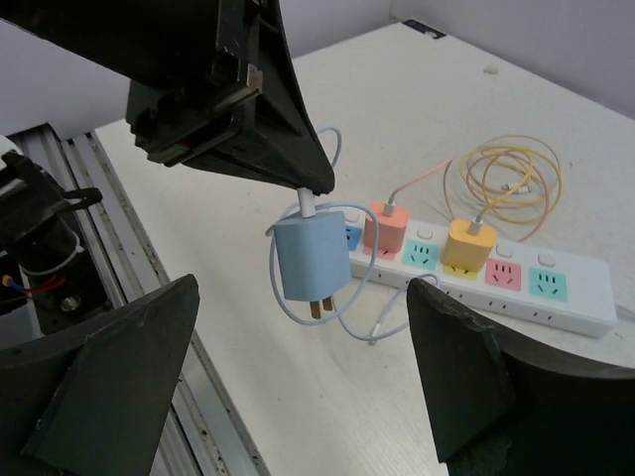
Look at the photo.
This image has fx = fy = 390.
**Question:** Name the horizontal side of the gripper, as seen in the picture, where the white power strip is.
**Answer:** Right.

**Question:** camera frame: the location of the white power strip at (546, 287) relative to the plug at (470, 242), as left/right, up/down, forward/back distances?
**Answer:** 80 millimetres right, 44 millimetres down, 13 millimetres forward.

